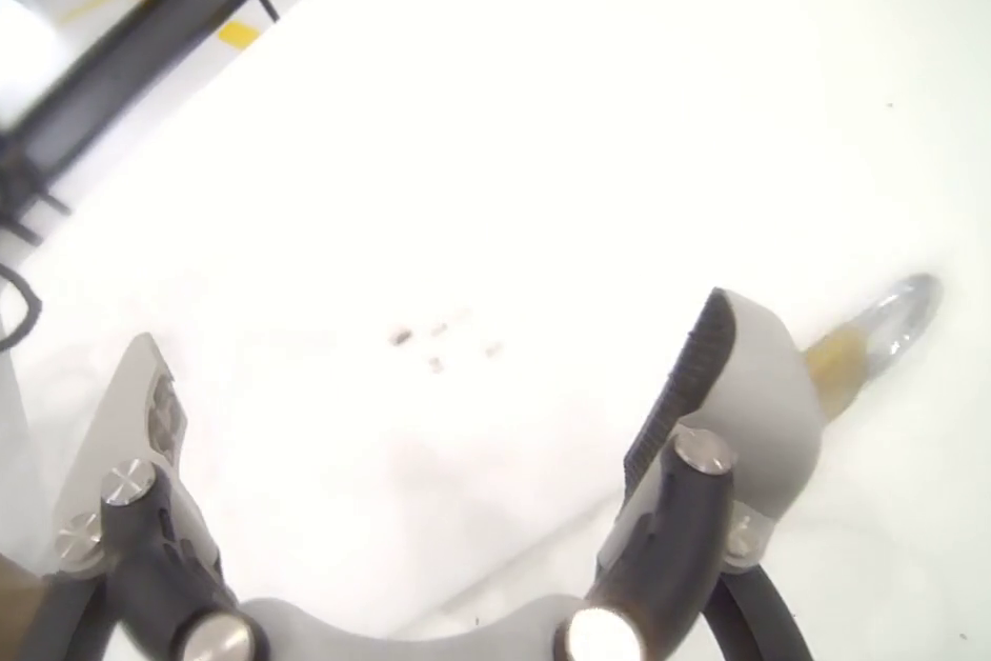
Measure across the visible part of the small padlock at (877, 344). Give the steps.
True span: about 2.0 cm
Opposite edges: (853, 318), (894, 362)
Span in the image = sqrt((894 - 853)^2 + (362 - 318)^2) = 60 px
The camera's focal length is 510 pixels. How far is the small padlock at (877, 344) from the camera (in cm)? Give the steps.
Distance from the camera = focal length * true span / span in the image = 510 * 2.0 / 60 = 17.0 cm
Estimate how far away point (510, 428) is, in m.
0.211
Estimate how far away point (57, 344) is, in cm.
35.0
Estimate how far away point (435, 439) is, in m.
0.220
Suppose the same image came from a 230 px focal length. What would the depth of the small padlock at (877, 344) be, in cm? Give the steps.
Distance from the camera = focal length * true span / span in the image = 230 * 2.0 / 60 = 7.7 cm
